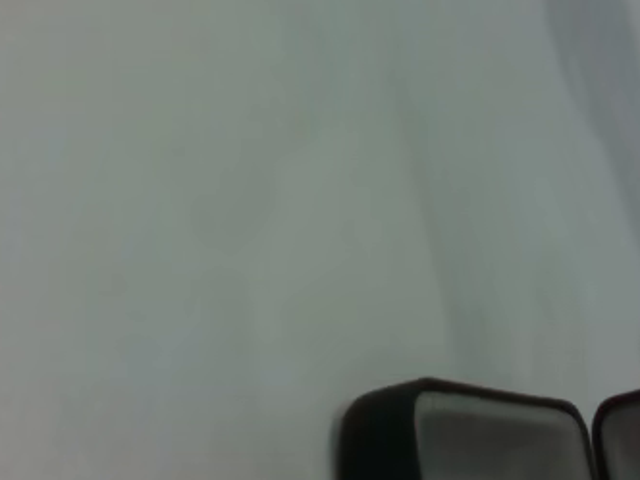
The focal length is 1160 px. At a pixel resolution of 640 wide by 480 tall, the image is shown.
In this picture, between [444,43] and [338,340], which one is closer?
[338,340]

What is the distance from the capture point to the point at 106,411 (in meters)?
0.147

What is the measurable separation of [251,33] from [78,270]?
65 mm

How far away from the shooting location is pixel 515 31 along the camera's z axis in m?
0.292

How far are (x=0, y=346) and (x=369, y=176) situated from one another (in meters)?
0.096

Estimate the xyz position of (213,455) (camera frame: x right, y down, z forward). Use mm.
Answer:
(-15, 30, 161)

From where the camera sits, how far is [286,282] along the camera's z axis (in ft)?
0.607

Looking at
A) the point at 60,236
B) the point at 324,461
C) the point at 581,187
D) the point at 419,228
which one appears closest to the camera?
the point at 60,236

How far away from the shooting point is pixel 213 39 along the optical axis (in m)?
0.187

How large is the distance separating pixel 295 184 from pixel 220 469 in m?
0.054

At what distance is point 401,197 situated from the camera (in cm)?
22.5

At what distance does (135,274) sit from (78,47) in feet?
0.106

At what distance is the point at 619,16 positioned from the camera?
1.175 feet

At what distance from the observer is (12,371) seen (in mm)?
136

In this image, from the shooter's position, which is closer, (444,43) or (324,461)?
(324,461)

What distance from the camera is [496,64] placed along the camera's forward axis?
277 mm

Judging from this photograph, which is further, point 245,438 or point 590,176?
point 590,176

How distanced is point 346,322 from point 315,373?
0.046 feet

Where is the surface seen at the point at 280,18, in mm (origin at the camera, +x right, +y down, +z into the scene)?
(-7, -39, 205)

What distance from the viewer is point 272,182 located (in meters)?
0.190

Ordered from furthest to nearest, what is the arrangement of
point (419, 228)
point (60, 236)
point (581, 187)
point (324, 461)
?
point (581, 187)
point (419, 228)
point (324, 461)
point (60, 236)

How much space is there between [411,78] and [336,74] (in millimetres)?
29

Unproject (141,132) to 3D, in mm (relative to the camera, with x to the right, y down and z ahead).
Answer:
(-25, -15, 166)
